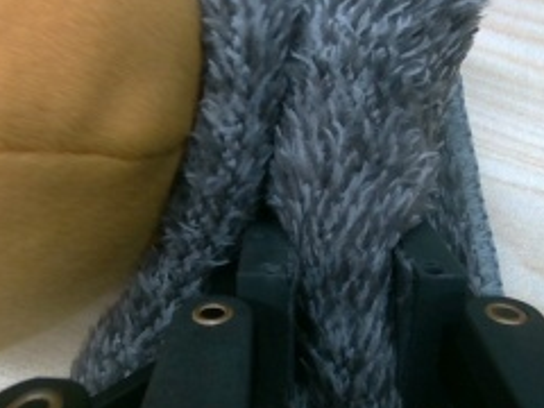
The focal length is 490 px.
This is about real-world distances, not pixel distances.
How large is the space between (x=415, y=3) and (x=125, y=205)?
0.199ft

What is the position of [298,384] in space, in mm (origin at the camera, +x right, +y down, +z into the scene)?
(4, 30, 82)

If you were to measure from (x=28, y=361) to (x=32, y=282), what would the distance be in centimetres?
2.7

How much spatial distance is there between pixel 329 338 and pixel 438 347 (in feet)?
0.055

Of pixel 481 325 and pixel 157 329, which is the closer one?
pixel 481 325

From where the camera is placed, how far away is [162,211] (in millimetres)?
87

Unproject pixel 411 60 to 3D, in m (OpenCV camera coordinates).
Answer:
(0.022, -0.023, 0.077)

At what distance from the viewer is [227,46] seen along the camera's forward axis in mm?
76

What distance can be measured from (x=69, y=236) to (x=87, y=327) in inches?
0.84

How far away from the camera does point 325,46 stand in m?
0.077

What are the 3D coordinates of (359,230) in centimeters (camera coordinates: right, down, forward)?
(1.4, 0.4, 7.9)

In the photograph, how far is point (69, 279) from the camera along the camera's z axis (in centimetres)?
9.5

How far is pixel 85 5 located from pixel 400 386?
0.075 meters

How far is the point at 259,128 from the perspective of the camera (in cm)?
8.1

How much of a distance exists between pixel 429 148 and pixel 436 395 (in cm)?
4.0

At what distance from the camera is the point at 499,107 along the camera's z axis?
0.136m

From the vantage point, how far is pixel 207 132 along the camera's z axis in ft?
0.266

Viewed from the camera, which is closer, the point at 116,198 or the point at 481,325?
the point at 481,325

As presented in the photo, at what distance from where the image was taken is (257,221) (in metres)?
0.089

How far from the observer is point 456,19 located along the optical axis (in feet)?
0.259
